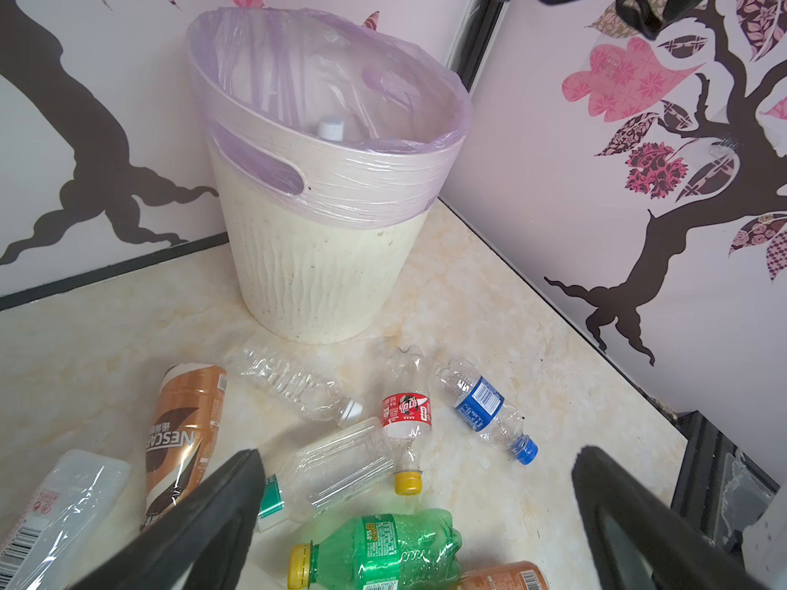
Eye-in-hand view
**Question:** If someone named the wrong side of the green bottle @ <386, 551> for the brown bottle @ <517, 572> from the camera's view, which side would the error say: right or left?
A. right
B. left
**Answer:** B. left

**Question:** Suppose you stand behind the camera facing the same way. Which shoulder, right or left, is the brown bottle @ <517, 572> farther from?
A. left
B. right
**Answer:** A. left

